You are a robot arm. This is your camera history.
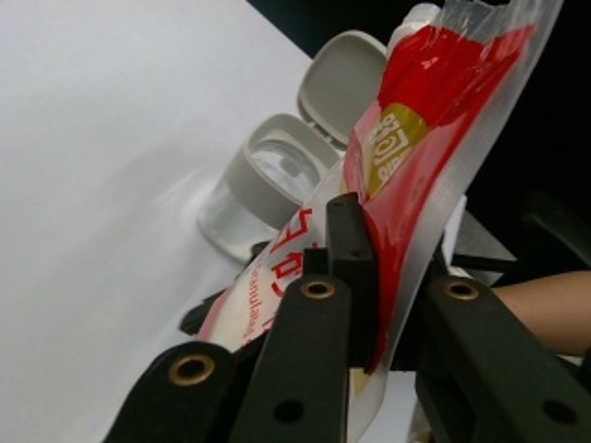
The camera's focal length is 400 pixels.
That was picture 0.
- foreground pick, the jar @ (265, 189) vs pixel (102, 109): The jar @ (265, 189)
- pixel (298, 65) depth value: 52.3 cm
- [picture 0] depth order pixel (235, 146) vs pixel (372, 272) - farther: Pixel (235, 146)
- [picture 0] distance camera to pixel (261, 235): 30.4 cm
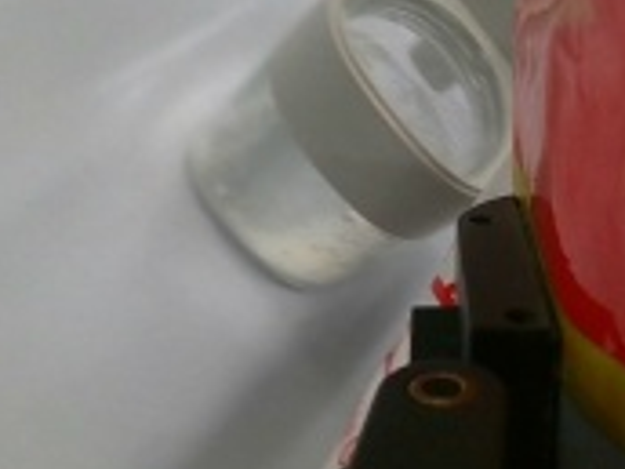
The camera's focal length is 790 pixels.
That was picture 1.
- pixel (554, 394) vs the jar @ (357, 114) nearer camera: Pixel (554, 394)
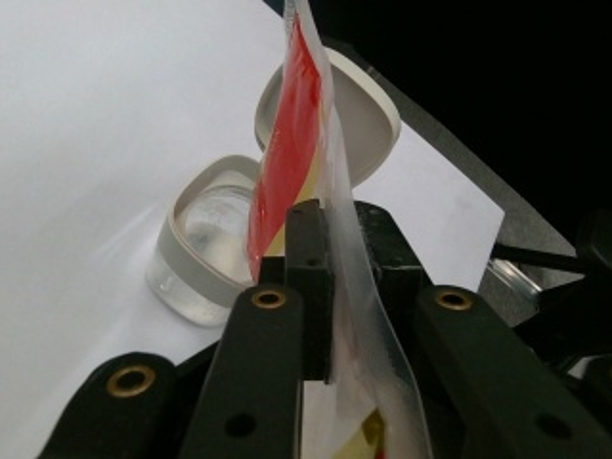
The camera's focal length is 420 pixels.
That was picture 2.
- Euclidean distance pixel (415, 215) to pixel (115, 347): 30.2 cm
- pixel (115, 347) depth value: 26.8 cm
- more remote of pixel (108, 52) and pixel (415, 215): Pixel (415, 215)
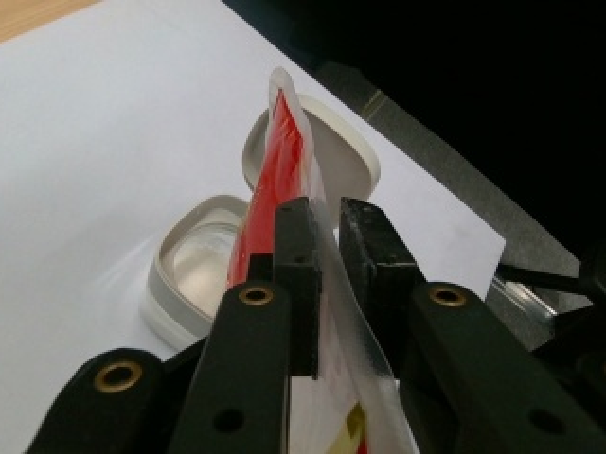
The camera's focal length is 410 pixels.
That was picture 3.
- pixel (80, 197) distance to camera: 31.5 cm
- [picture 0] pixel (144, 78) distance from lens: 39.1 cm
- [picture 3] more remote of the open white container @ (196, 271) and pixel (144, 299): Pixel (144, 299)
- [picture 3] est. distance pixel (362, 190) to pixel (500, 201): 135.9 cm
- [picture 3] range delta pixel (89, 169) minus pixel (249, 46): -13.3 cm
